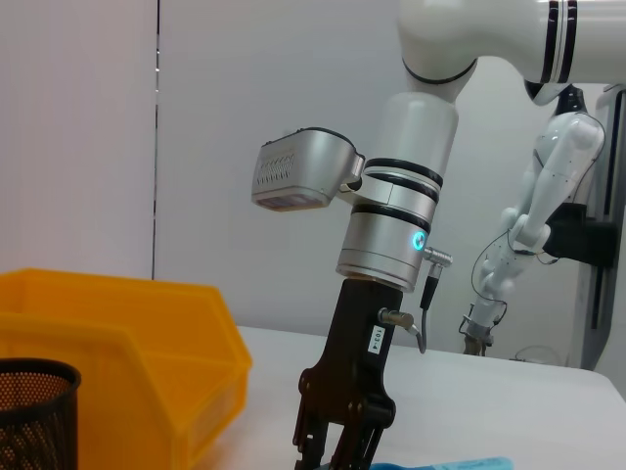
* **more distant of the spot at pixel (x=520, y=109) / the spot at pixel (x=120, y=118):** the spot at pixel (x=520, y=109)
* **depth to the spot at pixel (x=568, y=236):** 190.6 cm
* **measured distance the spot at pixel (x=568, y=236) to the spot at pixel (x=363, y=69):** 136.3 cm
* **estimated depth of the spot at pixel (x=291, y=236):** 83.4 cm
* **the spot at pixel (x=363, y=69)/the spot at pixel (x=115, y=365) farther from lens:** the spot at pixel (x=363, y=69)
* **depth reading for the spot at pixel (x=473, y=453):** 48.8 cm
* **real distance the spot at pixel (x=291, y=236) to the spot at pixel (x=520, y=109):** 205.6 cm
